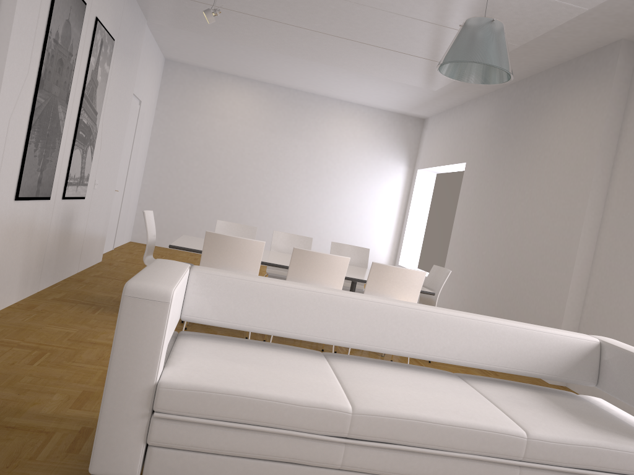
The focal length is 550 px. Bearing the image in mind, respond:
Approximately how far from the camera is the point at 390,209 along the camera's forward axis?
36.4 feet

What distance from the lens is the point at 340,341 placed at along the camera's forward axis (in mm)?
2753

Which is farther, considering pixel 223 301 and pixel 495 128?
pixel 495 128

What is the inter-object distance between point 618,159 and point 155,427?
5.10m

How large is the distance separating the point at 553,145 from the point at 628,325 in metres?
2.27

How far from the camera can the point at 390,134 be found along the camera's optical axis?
11.0 meters

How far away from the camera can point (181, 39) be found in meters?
8.72

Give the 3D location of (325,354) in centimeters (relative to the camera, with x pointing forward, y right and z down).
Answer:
(286, 4, 67)

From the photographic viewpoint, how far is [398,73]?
24.8 feet

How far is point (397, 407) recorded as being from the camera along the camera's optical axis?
7.29 feet

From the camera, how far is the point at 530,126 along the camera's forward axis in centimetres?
686

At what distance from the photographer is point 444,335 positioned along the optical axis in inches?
112

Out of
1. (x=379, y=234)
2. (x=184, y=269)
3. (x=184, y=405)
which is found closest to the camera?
(x=184, y=405)

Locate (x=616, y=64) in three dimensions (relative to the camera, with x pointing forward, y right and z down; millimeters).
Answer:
(5417, 2960, -1594)

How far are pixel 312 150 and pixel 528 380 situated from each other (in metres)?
6.51

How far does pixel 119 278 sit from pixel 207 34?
11.5 feet

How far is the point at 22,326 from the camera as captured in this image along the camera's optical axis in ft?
13.1

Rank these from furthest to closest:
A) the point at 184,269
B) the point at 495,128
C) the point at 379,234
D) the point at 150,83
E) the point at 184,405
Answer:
the point at 379,234 > the point at 150,83 > the point at 495,128 > the point at 184,269 > the point at 184,405

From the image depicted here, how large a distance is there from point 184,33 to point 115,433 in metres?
7.39

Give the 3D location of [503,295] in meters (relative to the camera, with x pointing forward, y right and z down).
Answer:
(6.72, 2.28, 0.85)

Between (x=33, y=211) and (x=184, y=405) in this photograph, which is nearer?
(x=184, y=405)

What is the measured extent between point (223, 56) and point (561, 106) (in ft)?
18.0

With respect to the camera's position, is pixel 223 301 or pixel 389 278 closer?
pixel 223 301
